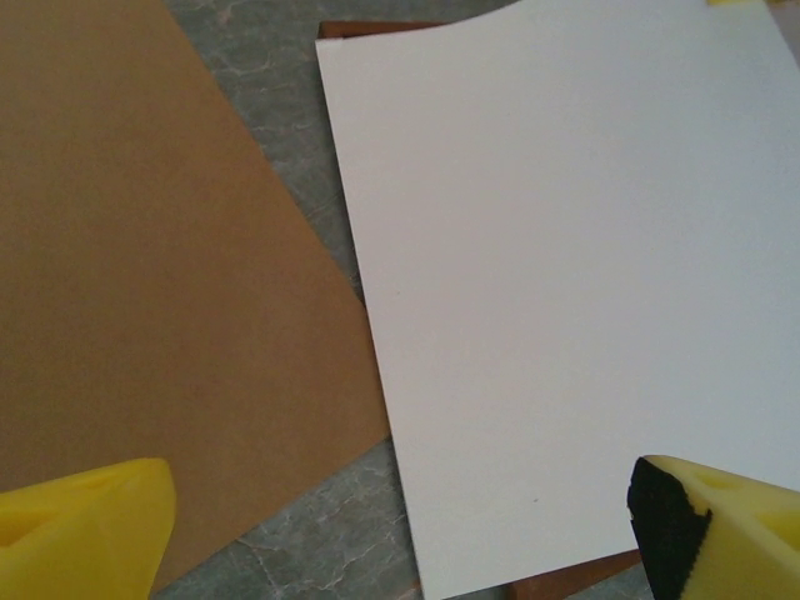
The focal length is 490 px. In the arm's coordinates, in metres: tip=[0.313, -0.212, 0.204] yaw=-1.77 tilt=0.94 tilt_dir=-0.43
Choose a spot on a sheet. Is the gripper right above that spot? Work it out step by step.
Sheet: at (570, 174)
Spot straight below the gripper: (298, 520)
Error right in the image ≈ 0.175 m
Error up in the image ≈ 0.232 m
Image right, in the arm's axes = (cos(yaw), sin(yaw)) = (cos(-1.77), sin(-1.77)) = (-0.198, -0.980)
Image up, in the arm's axes = (-sin(yaw), cos(yaw)) = (0.980, -0.198)
Move = error right × image right + error up × image up = 0.175 × (-0.198, -0.980) + 0.232 × (0.980, -0.198) = (0.193, -0.217) m
Target = tip + move = (0.313, -0.212) + (0.193, -0.217) = (0.506, -0.429) m
Distance to move = √(0.193² + (-0.217)²) = 0.290 m
Lined up (within 0.02 m)? 0.290 ≥ 0.02, so no
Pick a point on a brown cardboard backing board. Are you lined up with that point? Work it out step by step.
Brown cardboard backing board: at (181, 324)
Spot straight below the gripper: (298, 520)
Error right in the image ≈ -0.075 m
Error up in the image ≈ 0.104 m
Image right, in the arm's axes = (cos(yaw), sin(yaw)) = (cos(-1.77), sin(-1.77)) = (-0.198, -0.980)
Image up, in the arm's axes = (-sin(yaw), cos(yaw)) = (0.980, -0.198)
Move = error right × image right + error up × image up = -0.075 × (-0.198, -0.980) + 0.104 × (0.980, -0.198) = (0.117, 0.053) m
Target = tip + move = (0.313, -0.212) + (0.117, 0.053) = (0.430, -0.159) m
Distance to move = √(0.117² + 0.053²) = 0.128 m
Lined up (within 0.02 m)? 0.128 ≥ 0.02, so no
